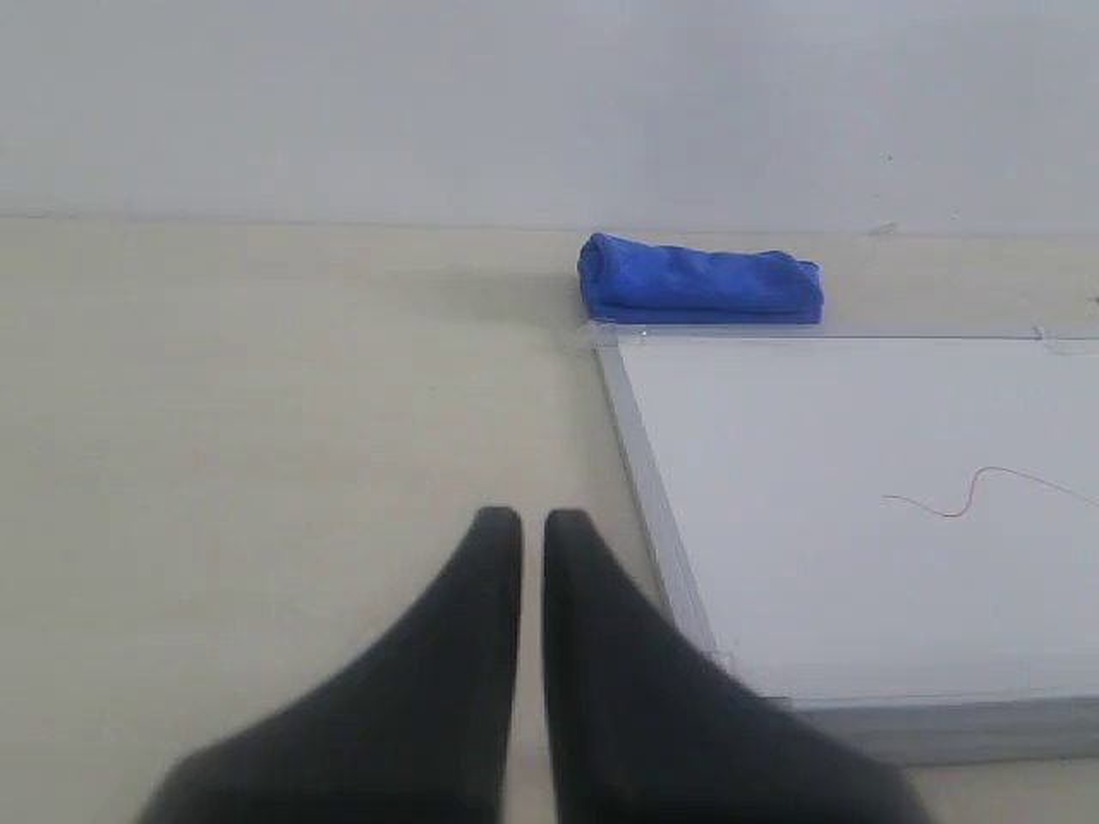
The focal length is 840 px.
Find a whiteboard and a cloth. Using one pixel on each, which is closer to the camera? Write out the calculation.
Whiteboard: pixel (823, 498), depth ≈ 42.6 cm
Cloth: pixel (703, 282), depth ≈ 56.0 cm
Depths: 42.6 < 56.0
Closer: whiteboard
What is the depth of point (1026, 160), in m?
0.686
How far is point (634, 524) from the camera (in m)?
0.403
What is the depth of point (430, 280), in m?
0.607
